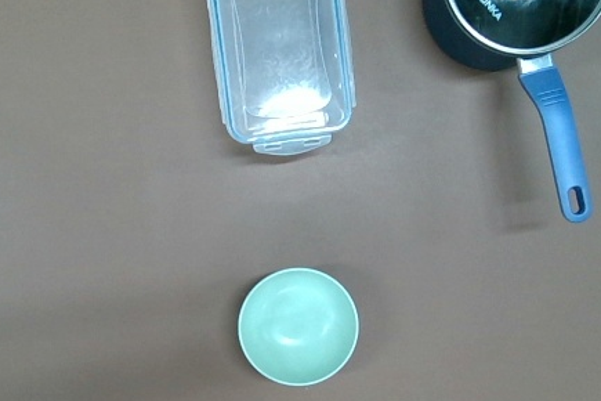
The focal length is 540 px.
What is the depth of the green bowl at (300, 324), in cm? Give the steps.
True size: about 14.0 cm
Edges: (238, 327), (358, 327)
Apparent size = 358 - 238 = 120 px
Depth = focal length * true size / apparent size = 540 * 14.0 / 120 = 63.0 cm
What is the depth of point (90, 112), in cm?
62.1
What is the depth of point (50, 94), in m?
0.62
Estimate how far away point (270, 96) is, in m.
0.57
